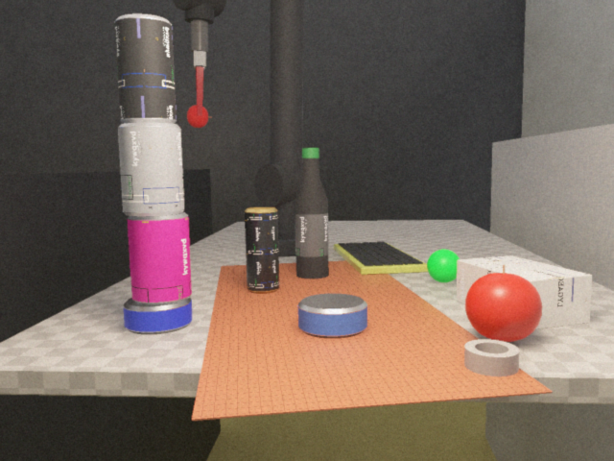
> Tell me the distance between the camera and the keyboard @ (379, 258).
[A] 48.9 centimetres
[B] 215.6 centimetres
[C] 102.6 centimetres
[C] 102.6 centimetres
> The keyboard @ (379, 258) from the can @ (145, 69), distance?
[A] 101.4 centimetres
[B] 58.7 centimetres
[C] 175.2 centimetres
[B] 58.7 centimetres
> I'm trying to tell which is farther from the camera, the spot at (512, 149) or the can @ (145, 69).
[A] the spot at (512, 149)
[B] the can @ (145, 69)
[A] the spot at (512, 149)
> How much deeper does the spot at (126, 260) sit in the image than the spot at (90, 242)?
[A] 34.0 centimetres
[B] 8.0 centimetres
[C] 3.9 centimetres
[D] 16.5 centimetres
[D] 16.5 centimetres
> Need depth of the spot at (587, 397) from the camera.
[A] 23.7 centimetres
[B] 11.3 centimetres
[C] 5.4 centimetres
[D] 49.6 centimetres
[D] 49.6 centimetres
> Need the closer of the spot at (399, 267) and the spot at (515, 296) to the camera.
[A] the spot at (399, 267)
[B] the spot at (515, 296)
[B] the spot at (515, 296)
